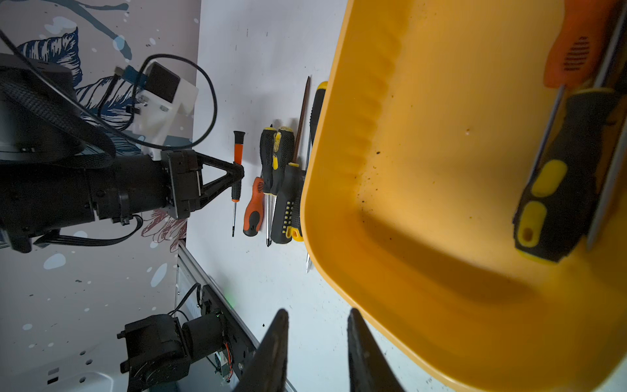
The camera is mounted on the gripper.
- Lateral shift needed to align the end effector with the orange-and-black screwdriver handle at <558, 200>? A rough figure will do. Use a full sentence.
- The off-center distance of the orange-and-black screwdriver handle at <558, 200> from the gripper centerline is 0.12 meters right.
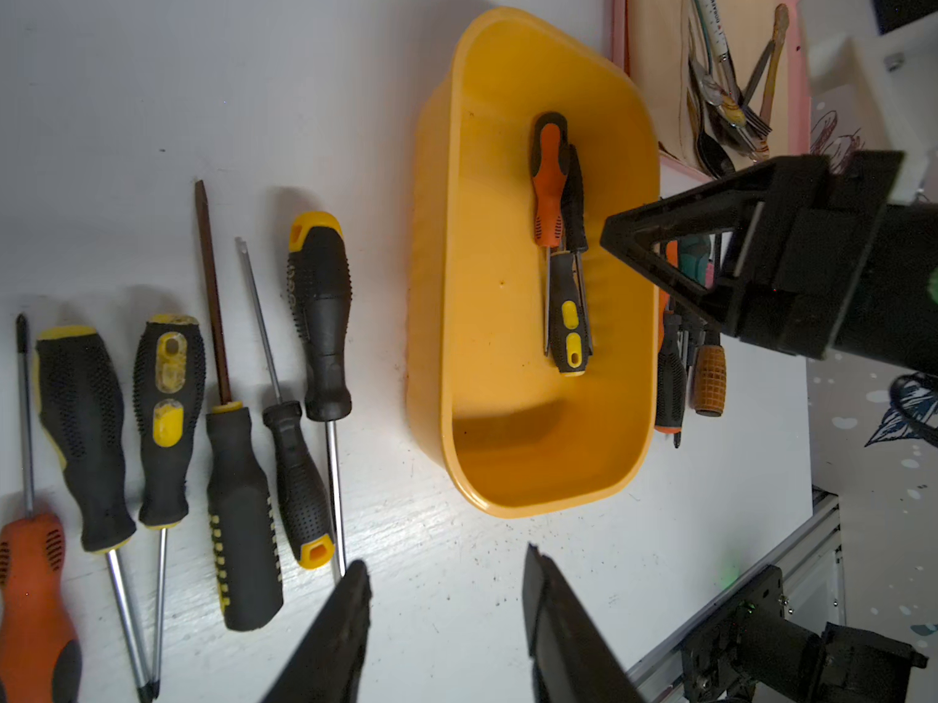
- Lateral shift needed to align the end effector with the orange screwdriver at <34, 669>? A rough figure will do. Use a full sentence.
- The off-center distance of the orange screwdriver at <34, 669> from the gripper centerline is 0.15 meters left.
